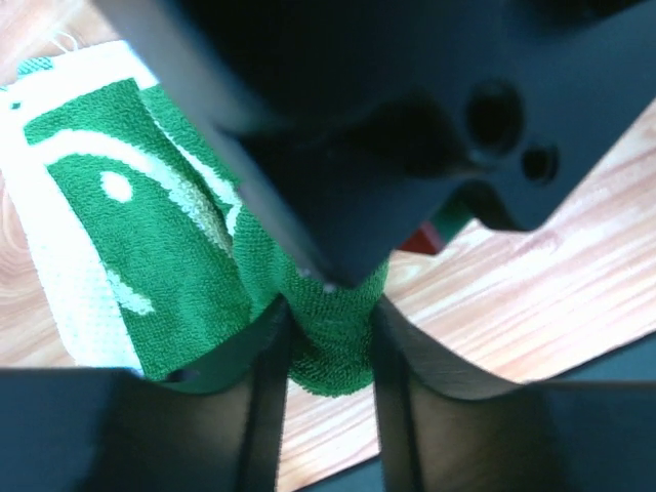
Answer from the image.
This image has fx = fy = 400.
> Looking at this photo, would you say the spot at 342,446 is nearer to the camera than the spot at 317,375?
no
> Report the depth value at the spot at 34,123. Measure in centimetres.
The spot at 34,123 sits about 14.2 cm away.
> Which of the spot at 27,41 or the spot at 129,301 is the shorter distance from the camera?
Closer: the spot at 27,41
